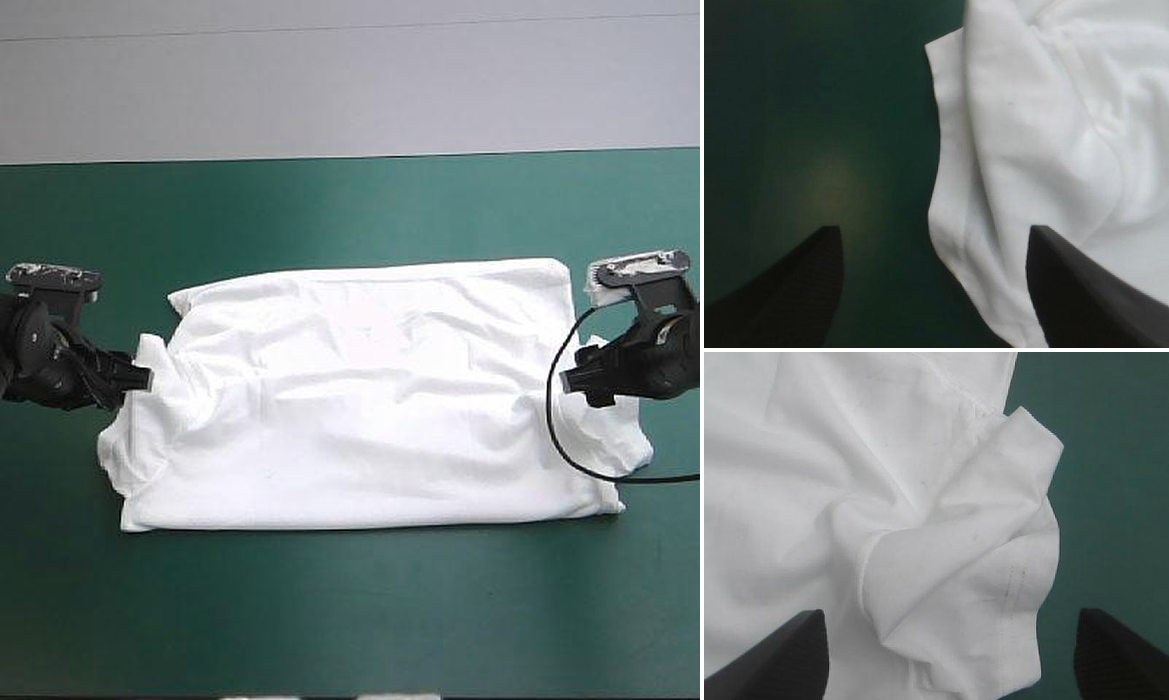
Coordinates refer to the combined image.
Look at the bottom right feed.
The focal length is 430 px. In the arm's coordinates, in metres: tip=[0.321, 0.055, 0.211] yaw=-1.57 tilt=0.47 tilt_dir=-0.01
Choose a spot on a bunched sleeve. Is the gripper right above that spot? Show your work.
Bunched sleeve: at (971, 591)
Going straight down, the gripper lands at: (944, 609)
Gap right in the picture ≈ 0.013 m
Gap up in the picture ≈ 0.010 m
Picture right, in the arm's axes = (cos(yaw), sin(yaw)) = (cos(-1.57), sin(-1.57)) = (0.001, -1.000)
Picture up, in the arm's axes = (-sin(yaw), cos(yaw)) = (1.000, 0.001)
Move = gap right × picture right + gap up × picture up = 0.013 × (0.001, -1.000) + 0.010 × (1.000, 0.001) = (0.010, -0.013) m
New position = tip + move = (0.321, 0.055) + (0.010, -0.013) = (0.331, 0.042) m
Length of the move = √(0.010² + (-0.013)²) = 0.016 m
Lined up (within 0.02 m)? 0.016 < 0.02, so yes
